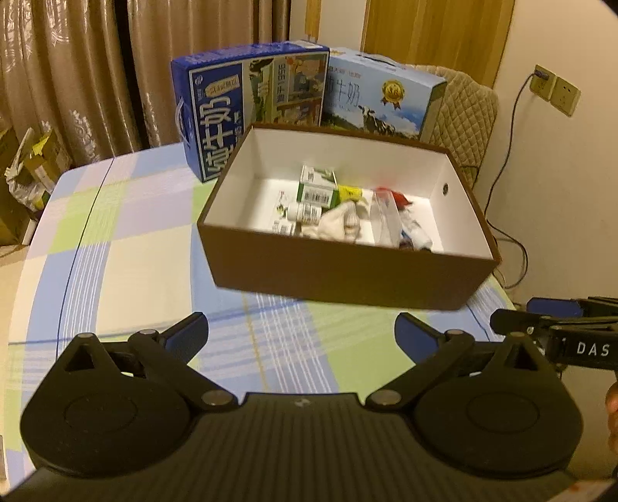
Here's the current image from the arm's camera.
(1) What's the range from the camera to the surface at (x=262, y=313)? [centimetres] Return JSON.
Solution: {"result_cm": 35.2}
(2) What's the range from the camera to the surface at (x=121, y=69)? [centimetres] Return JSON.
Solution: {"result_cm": 101.4}
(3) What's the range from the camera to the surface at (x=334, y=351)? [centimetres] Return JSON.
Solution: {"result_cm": 32.2}
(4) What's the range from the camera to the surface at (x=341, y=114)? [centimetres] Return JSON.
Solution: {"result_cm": 57.7}
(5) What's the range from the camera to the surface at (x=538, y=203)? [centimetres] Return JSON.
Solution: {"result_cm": 64.3}
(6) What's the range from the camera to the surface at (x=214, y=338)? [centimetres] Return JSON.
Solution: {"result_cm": 32.3}
